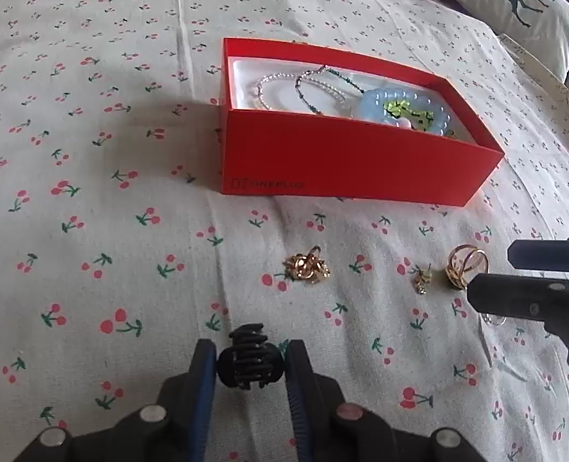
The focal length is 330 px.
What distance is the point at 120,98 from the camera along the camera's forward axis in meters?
0.204

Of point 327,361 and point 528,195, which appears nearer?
point 327,361

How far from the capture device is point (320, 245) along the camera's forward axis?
0.177 metres

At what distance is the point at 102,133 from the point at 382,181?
174 millimetres

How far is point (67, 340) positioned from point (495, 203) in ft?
0.986

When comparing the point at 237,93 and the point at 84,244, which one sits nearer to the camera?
the point at 84,244

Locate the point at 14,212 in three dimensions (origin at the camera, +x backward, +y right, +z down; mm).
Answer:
(-139, -146, -15)

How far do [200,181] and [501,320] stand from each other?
202 mm

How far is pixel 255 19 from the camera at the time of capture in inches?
12.37

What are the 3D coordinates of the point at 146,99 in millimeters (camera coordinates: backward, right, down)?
(-208, -94, -95)

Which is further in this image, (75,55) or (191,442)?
(75,55)

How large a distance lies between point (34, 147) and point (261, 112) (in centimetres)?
15.0

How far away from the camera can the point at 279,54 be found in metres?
0.204

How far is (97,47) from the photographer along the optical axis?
0.779 feet

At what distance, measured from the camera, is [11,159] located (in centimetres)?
15.8

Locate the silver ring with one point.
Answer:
(494,318)

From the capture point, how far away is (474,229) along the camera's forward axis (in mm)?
209

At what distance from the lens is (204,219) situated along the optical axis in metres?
0.165
